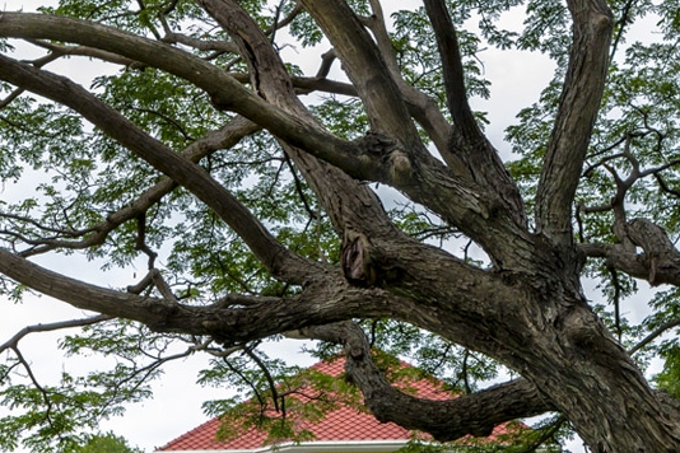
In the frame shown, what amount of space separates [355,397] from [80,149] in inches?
174

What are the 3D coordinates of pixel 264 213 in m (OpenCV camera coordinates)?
(-0.90, -0.15, 12.44)

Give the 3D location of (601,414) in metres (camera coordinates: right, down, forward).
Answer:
(1.37, 0.98, 5.40)

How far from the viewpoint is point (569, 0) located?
626 cm

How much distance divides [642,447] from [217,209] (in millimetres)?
3038

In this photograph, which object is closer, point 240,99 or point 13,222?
point 240,99

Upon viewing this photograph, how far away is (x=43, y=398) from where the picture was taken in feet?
36.0

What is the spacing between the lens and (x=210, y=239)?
12318 mm

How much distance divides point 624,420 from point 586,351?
0.41 m

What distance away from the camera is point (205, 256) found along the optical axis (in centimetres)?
1232

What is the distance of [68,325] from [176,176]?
3.23 m

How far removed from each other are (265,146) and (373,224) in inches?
236

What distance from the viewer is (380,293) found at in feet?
20.7

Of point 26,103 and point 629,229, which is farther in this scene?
point 26,103

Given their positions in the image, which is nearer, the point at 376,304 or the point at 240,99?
the point at 240,99

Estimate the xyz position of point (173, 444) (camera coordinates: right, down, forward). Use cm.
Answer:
(-481, 631, 2995)

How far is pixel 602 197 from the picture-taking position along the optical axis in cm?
1214

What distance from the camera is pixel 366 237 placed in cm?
601

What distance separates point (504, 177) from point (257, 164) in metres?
5.58

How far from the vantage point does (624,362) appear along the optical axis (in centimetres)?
546

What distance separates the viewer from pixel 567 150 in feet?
19.9

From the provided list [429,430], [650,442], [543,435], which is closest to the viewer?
[650,442]

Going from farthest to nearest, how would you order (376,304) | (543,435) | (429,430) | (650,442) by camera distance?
(543,435), (429,430), (376,304), (650,442)
